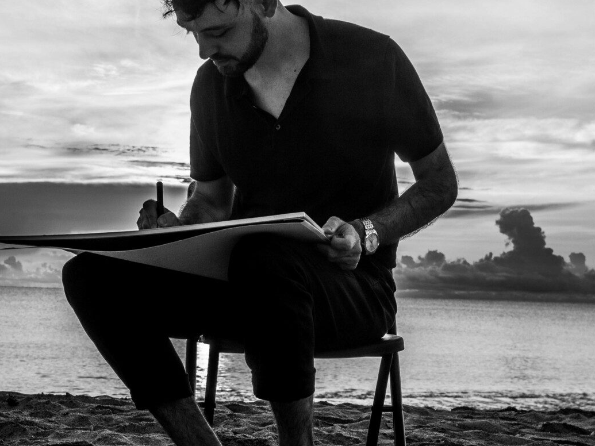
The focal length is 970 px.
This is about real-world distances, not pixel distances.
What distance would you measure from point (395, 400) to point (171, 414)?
85cm

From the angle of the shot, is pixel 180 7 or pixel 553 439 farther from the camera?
pixel 553 439

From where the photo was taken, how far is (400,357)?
18.3 metres

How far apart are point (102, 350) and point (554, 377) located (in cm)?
1273

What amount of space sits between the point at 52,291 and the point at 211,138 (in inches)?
3060

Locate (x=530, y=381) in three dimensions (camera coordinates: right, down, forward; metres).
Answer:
(3.14, 2.14, 13.64)

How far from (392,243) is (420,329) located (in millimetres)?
30423

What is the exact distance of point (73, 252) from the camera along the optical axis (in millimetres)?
2701

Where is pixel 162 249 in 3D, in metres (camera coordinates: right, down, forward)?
(-0.35, 0.07, 2.54)

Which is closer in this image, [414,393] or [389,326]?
[389,326]

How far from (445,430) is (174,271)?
10.7 feet

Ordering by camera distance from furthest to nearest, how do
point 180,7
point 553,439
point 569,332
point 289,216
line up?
point 569,332 → point 553,439 → point 180,7 → point 289,216

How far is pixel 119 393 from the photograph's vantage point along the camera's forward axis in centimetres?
965

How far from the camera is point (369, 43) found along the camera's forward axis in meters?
3.23

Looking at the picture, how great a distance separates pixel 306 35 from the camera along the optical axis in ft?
10.6

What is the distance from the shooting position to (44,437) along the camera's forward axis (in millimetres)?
4670

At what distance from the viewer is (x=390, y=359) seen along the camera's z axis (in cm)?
324

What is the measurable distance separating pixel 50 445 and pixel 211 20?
2337 mm

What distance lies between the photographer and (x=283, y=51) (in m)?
3.16

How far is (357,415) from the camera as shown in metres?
6.19

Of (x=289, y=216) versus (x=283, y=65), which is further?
(x=283, y=65)

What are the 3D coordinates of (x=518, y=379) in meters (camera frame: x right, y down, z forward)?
(3.00, 2.13, 13.72)

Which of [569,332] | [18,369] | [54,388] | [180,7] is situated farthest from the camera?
[569,332]
